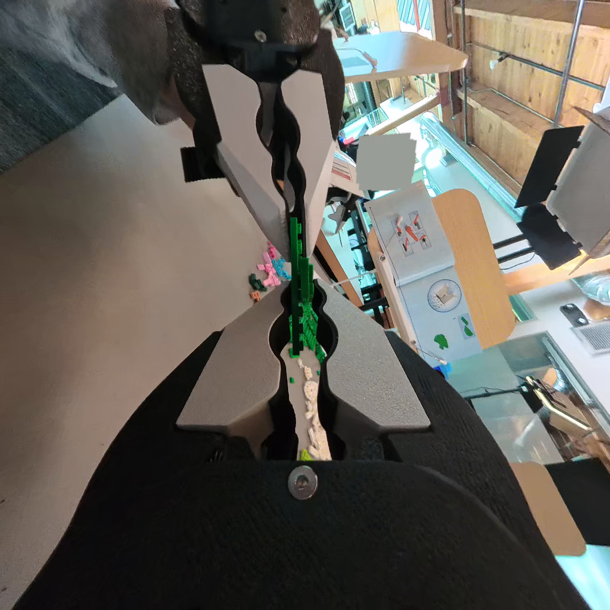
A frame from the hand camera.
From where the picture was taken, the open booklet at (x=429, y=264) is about 52 cm away.
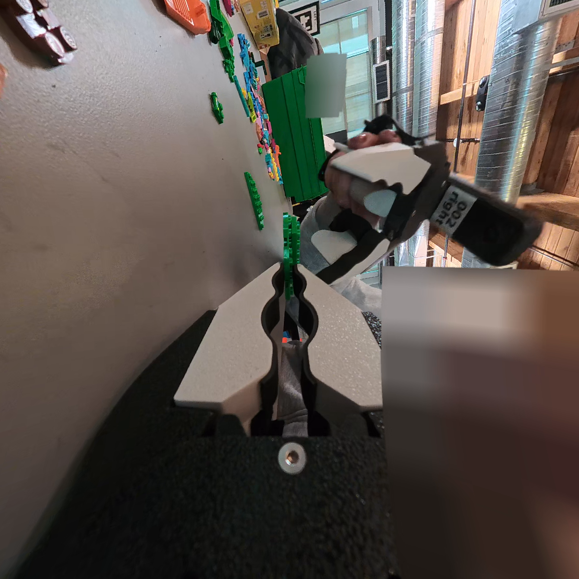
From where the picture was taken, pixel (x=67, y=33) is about 7 cm away.
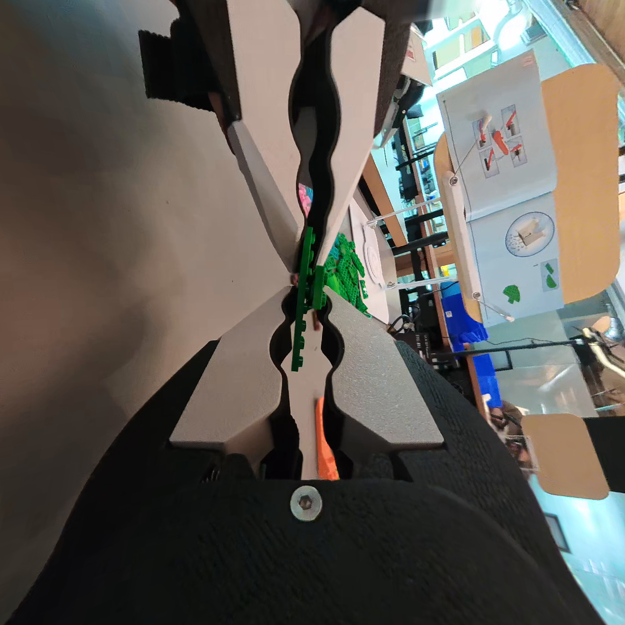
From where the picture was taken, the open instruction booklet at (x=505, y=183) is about 41 cm away.
